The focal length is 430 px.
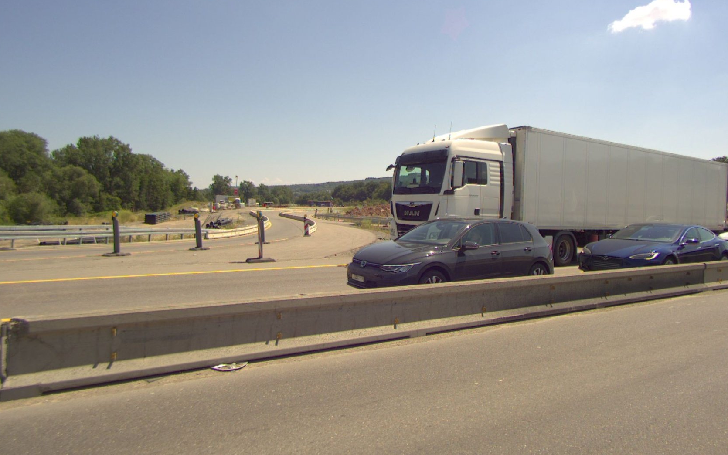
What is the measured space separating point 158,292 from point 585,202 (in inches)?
499

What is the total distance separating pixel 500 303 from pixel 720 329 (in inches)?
113

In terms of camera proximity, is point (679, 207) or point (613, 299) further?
point (679, 207)

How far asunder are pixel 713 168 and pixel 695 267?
1253 centimetres

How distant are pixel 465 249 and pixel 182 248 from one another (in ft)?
42.7

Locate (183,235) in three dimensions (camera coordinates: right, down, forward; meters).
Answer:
(-11.36, 0.49, 26.76)

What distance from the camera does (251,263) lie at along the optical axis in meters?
11.6

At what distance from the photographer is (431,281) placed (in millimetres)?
5618

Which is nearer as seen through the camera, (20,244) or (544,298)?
(544,298)

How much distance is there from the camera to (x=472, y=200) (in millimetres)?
11471

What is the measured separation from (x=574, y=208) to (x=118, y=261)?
13588mm

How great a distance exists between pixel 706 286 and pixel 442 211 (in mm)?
5859

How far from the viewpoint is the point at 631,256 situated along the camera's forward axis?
1010 cm

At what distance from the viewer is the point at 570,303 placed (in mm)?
7018

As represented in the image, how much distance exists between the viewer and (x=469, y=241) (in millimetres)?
7223

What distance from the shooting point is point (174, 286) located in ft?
26.2

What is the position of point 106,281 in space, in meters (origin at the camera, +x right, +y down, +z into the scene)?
(-5.08, 1.01, 8.34)

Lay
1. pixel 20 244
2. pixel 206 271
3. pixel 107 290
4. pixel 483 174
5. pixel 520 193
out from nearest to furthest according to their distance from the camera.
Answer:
1. pixel 107 290
2. pixel 206 271
3. pixel 483 174
4. pixel 520 193
5. pixel 20 244

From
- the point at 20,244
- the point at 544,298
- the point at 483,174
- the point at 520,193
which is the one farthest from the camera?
the point at 20,244

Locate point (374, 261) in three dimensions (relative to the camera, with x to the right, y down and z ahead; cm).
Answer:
(17, 54, 710)

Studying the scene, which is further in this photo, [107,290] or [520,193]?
[520,193]

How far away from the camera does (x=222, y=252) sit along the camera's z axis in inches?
586

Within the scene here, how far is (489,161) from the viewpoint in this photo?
11.8m
